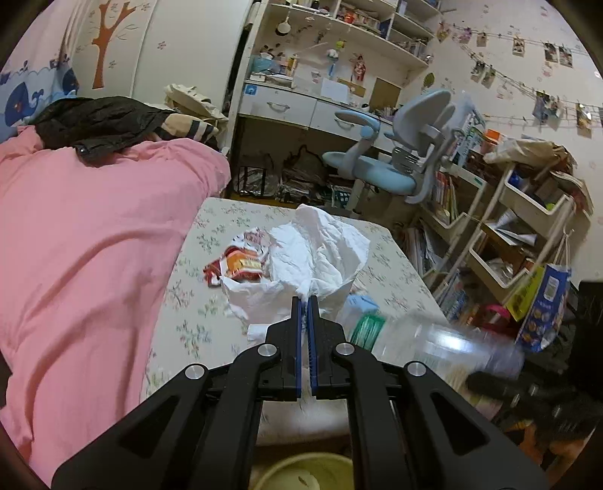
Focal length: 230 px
1. I want to know how far the spot at [282, 167] is from the camera.
1.71 m
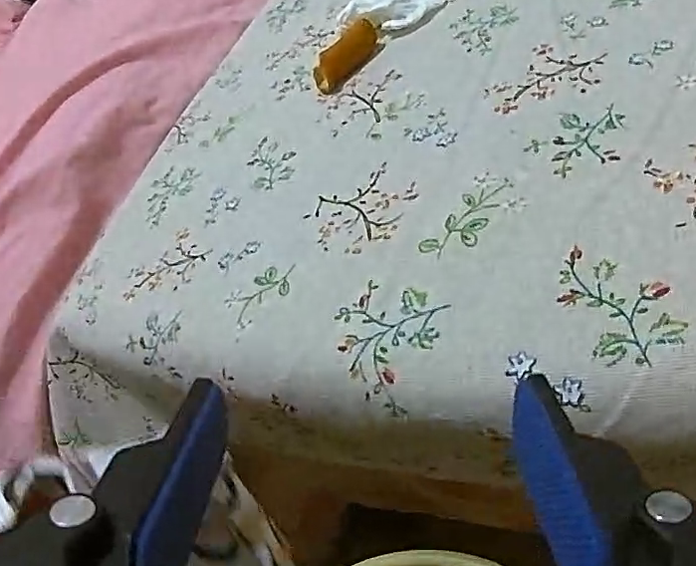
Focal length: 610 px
2. I want to know how far the floral table seen at [669, 170] is from the camera.
0.19 m
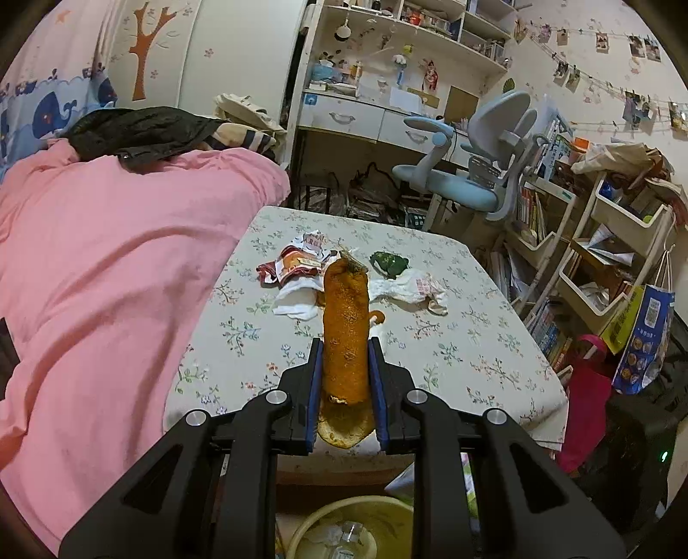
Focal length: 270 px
3. I want to know how far the spot at [114, 279] is from the camera.
0.20 m
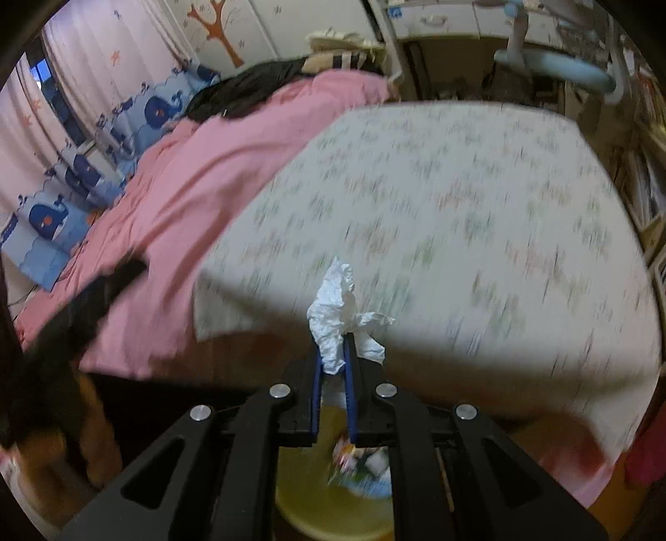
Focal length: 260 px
4. I want to know how far the crumpled white tissue seen at [337, 317] is from the camera.
0.13 m
